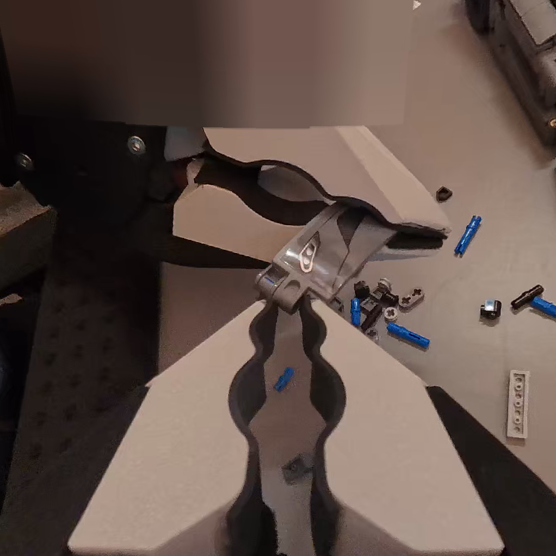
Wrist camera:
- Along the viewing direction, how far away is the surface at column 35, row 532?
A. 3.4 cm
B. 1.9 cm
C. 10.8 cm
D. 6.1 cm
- D
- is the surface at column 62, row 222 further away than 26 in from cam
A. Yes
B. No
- B
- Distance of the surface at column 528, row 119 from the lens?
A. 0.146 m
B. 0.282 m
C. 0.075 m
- B
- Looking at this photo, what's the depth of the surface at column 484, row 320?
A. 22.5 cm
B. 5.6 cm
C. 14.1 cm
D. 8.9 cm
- A
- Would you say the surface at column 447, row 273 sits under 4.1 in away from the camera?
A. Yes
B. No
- B
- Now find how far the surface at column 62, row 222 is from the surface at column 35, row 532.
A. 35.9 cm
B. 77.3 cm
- A
